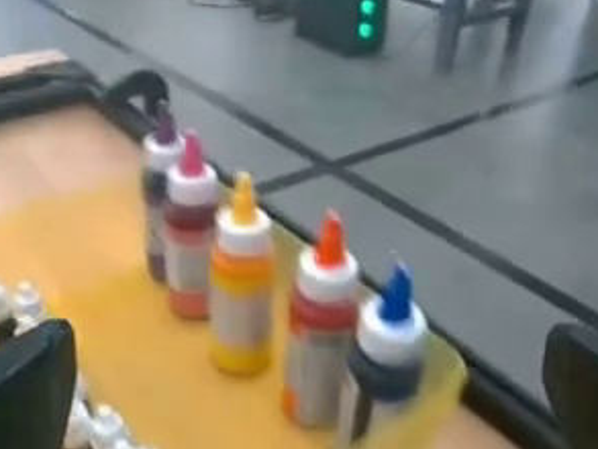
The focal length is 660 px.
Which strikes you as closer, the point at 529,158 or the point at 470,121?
the point at 529,158

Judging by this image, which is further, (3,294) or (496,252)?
(496,252)

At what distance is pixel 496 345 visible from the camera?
1.665 meters

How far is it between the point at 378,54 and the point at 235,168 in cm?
143.5

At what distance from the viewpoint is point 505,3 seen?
3.593 m

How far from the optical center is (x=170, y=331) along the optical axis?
16.04 inches

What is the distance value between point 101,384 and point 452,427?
7.70 inches

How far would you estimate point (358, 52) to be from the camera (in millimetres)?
3371

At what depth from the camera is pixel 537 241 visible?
209.8 centimetres

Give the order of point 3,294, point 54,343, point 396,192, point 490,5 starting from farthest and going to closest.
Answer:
point 490,5, point 396,192, point 3,294, point 54,343

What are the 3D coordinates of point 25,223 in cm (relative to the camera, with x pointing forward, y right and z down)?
(40.0, -17.0, -0.1)

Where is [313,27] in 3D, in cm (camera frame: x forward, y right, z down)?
(343.6, 6.4, -99.6)

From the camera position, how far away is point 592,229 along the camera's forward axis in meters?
2.179

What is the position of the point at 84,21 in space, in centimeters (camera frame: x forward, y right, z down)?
(365.7, -119.6, -112.7)

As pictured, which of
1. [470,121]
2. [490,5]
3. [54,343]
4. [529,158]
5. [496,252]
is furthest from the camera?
[490,5]

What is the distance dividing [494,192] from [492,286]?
0.554 metres

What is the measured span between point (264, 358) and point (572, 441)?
0.936ft

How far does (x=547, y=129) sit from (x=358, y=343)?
8.971ft

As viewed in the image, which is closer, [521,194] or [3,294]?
[3,294]

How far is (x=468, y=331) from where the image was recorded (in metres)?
1.703

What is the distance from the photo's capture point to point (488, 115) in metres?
2.901

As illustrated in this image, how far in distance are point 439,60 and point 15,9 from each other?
2.308 meters

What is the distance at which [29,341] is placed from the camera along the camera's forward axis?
0.092m
